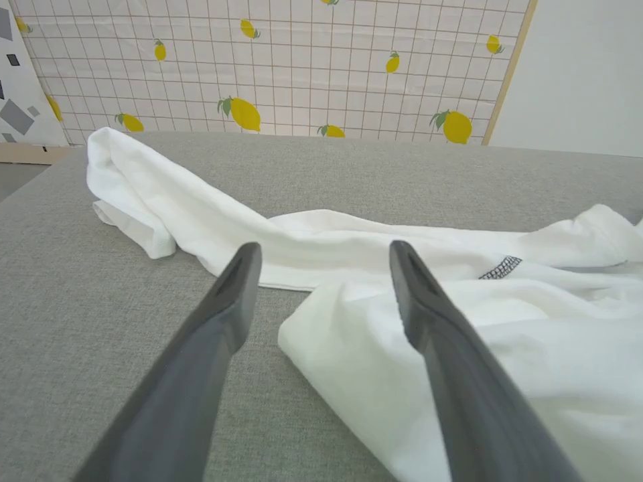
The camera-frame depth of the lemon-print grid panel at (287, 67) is 32.3 inches.
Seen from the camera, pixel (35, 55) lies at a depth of 31.9 inches.
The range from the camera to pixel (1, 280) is 8.7 inches.
